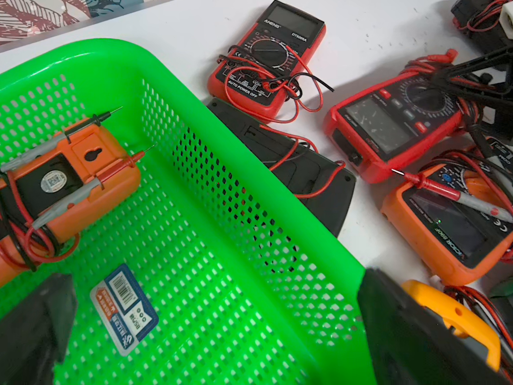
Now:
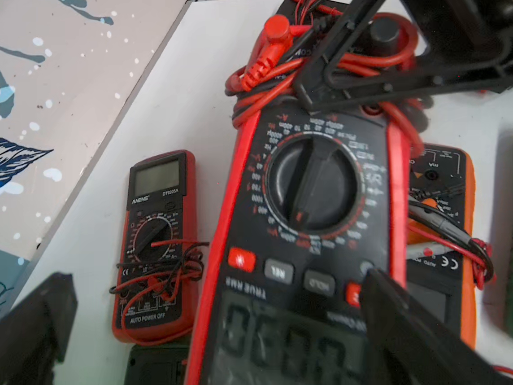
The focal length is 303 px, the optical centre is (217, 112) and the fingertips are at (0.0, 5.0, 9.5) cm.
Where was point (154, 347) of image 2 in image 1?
[236, 108]
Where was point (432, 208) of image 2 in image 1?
out of view
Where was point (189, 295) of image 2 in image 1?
[281, 98]
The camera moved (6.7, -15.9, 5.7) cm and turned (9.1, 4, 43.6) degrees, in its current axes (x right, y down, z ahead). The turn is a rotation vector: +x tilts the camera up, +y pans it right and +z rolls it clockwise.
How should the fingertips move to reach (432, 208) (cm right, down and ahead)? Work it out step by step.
In image 1: out of view, so can't triangulate
Estimated depth ≈ 22.8 cm
Right of the camera ≈ 16.3 cm
Down from the camera ≈ 6.8 cm
Offset = (right, down, depth) - fingertips = (16.3, 6.8, 22.8) - (0.0, 5.0, 9.5) = (16.3, 1.8, 13.3) cm
Would closing now pinch that exact spot? no
